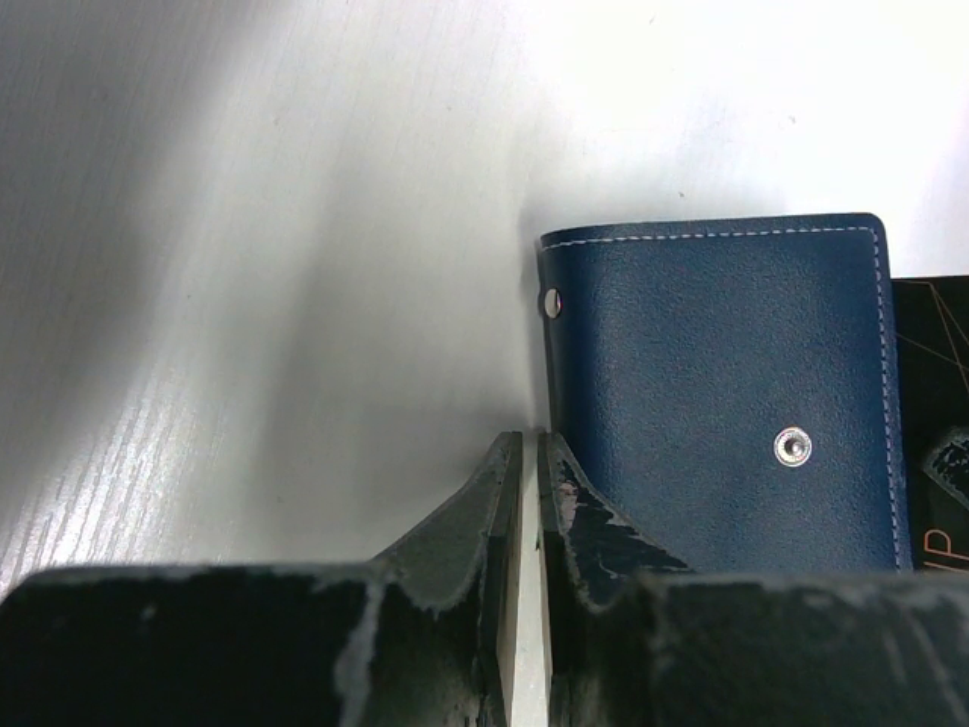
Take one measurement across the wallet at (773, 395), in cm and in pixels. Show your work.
Physical size ≈ 7.8 cm
Edges: (552, 412), (894, 387)
Size in the image = sqrt((894 - 552)^2 + (412 - 387)^2) = 343 px
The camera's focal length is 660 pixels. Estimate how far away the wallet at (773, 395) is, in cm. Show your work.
Depth = focal length * physical size / size in the image = 660 * 7.8 / 343 = 15.0 cm
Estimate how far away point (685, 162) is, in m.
0.177
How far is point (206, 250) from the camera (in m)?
0.127
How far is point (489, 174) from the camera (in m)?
0.153
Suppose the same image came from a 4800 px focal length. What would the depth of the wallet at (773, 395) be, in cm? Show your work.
Depth = focal length * physical size / size in the image = 4800 * 7.8 / 343 = 109.2 cm
